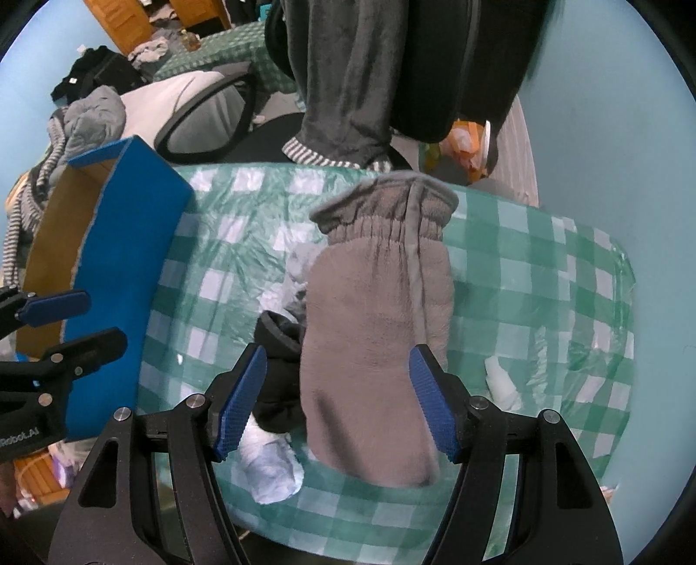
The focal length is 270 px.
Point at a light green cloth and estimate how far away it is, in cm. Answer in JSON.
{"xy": [542, 285], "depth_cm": 19.9}
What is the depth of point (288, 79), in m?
1.155
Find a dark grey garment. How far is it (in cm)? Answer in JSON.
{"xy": [346, 58], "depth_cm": 35.6}
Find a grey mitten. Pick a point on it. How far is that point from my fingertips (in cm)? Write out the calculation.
Where the fingertips would meet: at (339, 355), depth ≈ 12.9 cm
Grey mitten: at (380, 289), depth ≈ 14.1 cm
Ahead = object depth - fingertip depth = 14.1 - 12.9 = 1.2 cm
Right of the fingertips ≈ 2.2 cm
Down from the fingertips ≈ -3.2 cm
Distance = sqrt(ahead^2 + right^2 + down^2) = sqrt(1.2^2 + 2.2^2 + (-3.2)^2) = 4.1 cm
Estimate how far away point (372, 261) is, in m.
0.142
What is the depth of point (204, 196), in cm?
27.3
